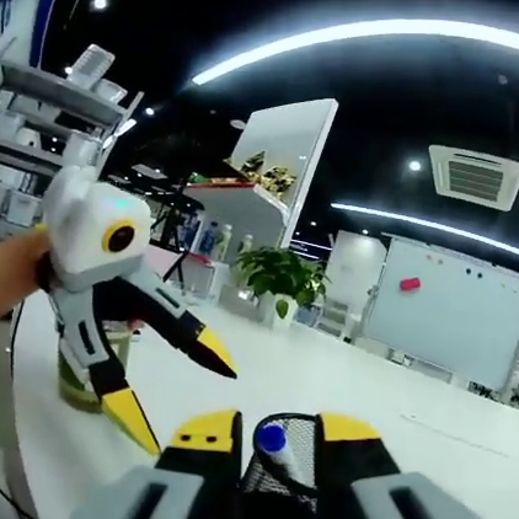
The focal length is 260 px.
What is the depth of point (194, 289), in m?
1.058
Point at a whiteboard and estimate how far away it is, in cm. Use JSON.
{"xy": [460, 322], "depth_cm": 109.1}
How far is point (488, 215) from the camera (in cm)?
287.8
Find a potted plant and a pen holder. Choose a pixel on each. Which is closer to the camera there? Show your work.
Potted plant: at (285, 282), depth ≈ 93.4 cm
Pen holder: at (281, 482), depth ≈ 10.8 cm
Compare the depths: 10.8 < 93.4
Closer: pen holder
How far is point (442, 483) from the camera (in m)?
0.228
